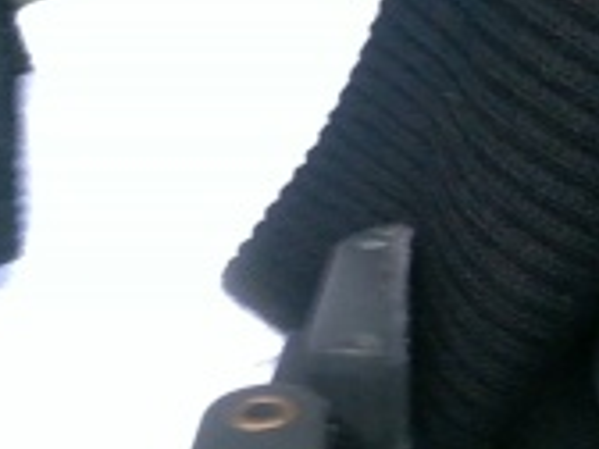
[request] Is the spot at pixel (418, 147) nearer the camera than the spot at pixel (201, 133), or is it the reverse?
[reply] spot at pixel (418, 147)
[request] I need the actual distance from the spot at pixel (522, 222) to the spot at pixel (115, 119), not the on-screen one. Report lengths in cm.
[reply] 7.7
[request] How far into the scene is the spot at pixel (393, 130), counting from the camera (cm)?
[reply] 9.6
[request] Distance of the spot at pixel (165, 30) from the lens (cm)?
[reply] 13.6
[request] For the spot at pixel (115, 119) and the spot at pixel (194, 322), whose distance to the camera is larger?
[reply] spot at pixel (115, 119)
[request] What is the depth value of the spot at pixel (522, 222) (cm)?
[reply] 8.4
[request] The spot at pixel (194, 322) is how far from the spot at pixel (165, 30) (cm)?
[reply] 5.1
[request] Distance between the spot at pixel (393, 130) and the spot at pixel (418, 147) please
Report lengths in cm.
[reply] 0.4
